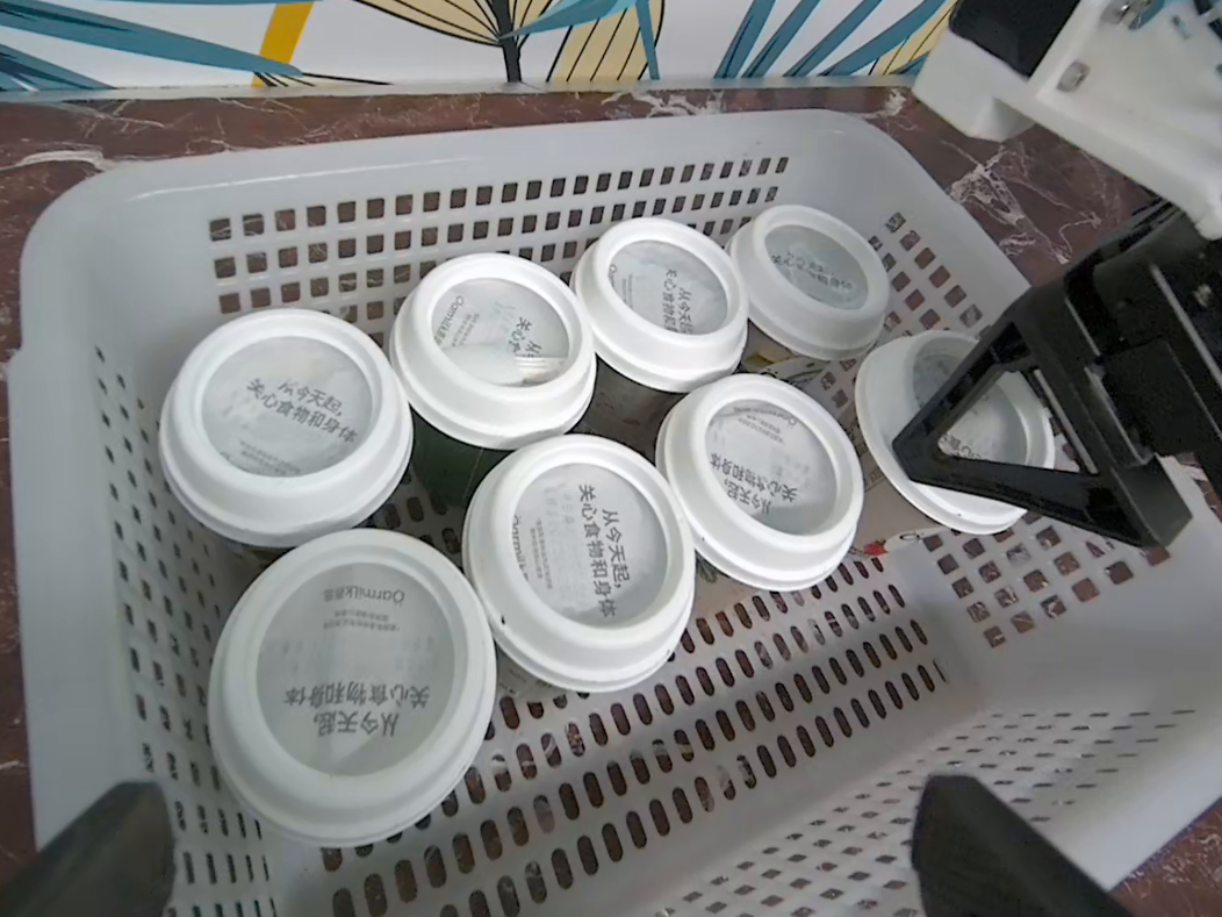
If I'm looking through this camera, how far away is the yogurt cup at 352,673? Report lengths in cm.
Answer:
Around 20.2 cm
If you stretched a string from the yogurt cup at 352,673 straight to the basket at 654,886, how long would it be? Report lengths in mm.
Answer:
Around 131 mm
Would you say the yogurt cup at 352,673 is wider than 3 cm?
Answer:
Yep
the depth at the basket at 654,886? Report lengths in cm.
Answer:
Around 25.4 cm
